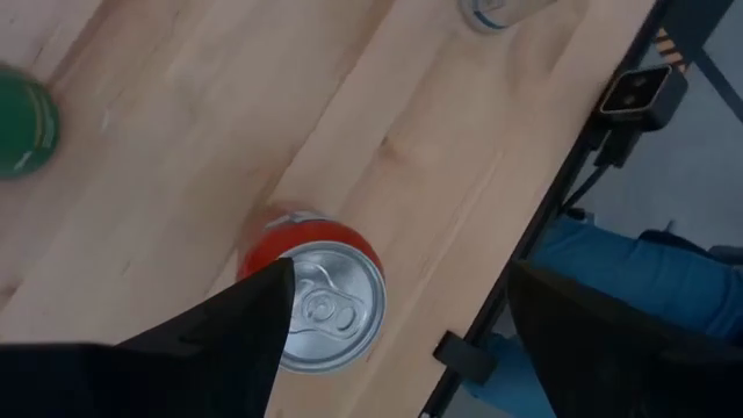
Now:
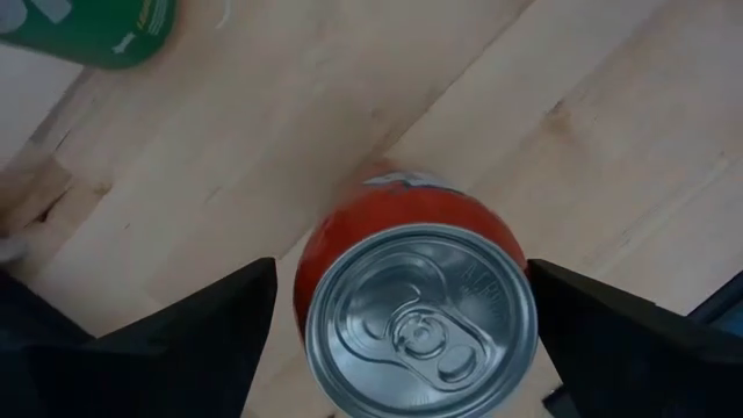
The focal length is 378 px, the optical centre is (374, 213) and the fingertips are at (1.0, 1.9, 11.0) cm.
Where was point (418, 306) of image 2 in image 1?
[314, 291]
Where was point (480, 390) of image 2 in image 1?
[364, 332]
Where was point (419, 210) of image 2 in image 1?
[304, 236]
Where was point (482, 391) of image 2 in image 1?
[366, 332]
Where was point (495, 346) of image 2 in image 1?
[365, 303]
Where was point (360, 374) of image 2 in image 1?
[292, 343]
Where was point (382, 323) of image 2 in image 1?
[296, 307]
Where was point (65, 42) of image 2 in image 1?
out of view
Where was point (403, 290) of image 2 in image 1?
[304, 285]
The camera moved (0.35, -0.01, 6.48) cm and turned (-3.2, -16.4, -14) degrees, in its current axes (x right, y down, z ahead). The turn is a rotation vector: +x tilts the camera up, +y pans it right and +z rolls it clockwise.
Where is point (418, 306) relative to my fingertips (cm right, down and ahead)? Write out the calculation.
In image 1: (314, 291)
Lens distortion: small
Without the rotation = (314, 291) rotated by (3.2, 16.4, 14) degrees = (408, 265)
Shift in y = 265 - 306 = -41 px
Pixels from centre = 265 - 213 = 52 px
Depth = (focal length × move down - pixels from centre × move ahead) / shift = (378 × (-0.01) - 52 × 6.48) / (-41) = (-3.78 - 336.96) / (-41) = -340.74 / (-41) = 8.3 cm
Right of the camera = (x - centre x) × depth / focal length = (418 - 374) × 8.3 / 378 = 1.0 cm
Down from the camera = (y - centre y) × depth / focal length = (306 - 213) × 8.3 / 378 = 2.0 cm
Offset = (right, down, depth) - fingertips = (1.0, 2.0, 8.3) - (1.0, 1.9, 11.0) = (0.0, 0.1, -2.7) cm
Between the fingers? maybe
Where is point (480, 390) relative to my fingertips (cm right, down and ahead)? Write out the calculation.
In image 1: (364, 332)
Lens distortion: small
Without the rotation = (364, 332) rotated by (3.2, 16.4, 14) degrees = (446, 319)
Shift in y = 319 - 390 = -71 px
Pixels from centre = 319 - 213 = 106 px
Depth = (focal length × move down - pixels from centre × move ahead) / shift = (378 × (-0.01) - 106 × 6.48) / (-71) = (-3.78 - 686.88) / (-71) = -690.66 / (-71) = 9.7 cm
Right of the camera = (x - centre x) × depth / focal length = (480 - 374) × 9.7 / 378 = 2.7 cm
Down from the camera = (y - centre y) × depth / focal length = (390 - 213) × 9.7 / 378 = 4.5 cm
Offset = (right, down, depth) - fingertips = (2.7, 4.5, 9.7) - (1.0, 1.9, 11.0) = (1.7, 2.6, -1.3) cm
Between the fingers? no
